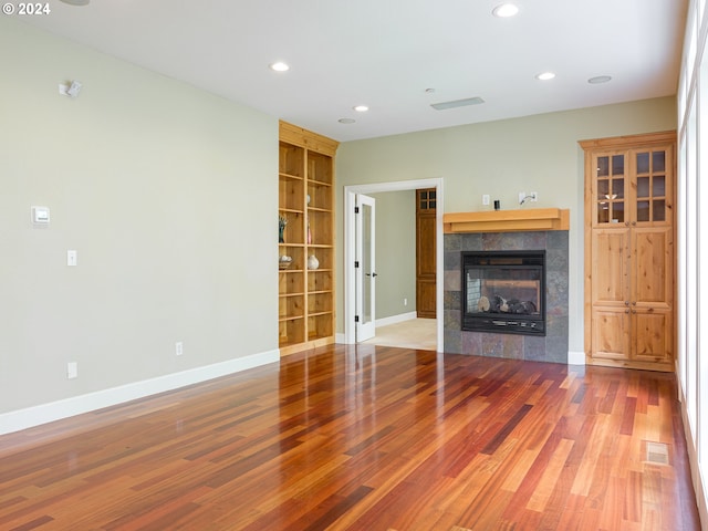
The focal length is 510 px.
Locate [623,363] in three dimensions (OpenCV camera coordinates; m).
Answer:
(2.87, 1.04, 5.49)

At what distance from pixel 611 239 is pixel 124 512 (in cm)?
520

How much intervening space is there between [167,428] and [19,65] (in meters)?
2.70

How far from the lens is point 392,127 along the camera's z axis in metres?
6.45

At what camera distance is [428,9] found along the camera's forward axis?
11.3 feet

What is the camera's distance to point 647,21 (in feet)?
11.8

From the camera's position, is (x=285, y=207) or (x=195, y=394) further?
(x=285, y=207)

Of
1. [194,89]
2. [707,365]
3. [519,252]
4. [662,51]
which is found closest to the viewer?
[707,365]

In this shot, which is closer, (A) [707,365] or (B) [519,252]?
(A) [707,365]

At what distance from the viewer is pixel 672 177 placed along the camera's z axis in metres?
5.27

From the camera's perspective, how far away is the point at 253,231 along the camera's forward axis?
5.68m

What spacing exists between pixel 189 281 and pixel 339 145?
10.7ft

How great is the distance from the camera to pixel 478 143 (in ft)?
20.5

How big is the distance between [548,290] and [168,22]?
457cm

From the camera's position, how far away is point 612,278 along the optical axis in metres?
5.55

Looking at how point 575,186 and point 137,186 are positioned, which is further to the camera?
point 575,186

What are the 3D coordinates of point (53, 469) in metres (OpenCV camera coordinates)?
(-1.66, 1.13, 2.85)

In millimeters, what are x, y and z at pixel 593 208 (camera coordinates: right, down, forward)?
(2634, -627, 5664)

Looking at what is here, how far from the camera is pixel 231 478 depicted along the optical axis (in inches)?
106

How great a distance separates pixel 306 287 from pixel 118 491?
4.32 metres

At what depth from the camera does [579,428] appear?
3.49 meters

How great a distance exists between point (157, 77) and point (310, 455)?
138 inches

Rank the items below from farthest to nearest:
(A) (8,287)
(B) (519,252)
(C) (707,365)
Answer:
(B) (519,252), (A) (8,287), (C) (707,365)
